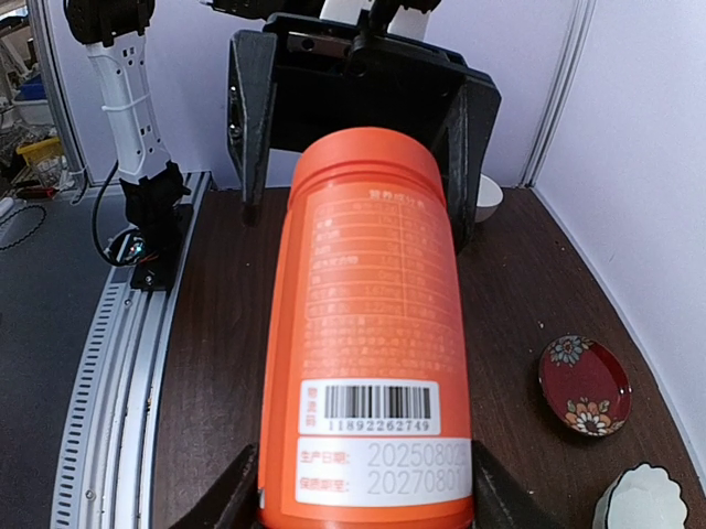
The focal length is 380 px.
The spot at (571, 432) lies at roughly 39 centimetres from the camera.
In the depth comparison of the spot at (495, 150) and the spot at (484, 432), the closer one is the spot at (484, 432).
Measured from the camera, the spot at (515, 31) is 59 centimetres away.
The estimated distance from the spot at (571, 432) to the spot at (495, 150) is 61 centimetres.
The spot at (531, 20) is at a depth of 57 centimetres.
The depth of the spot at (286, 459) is 6 centimetres.
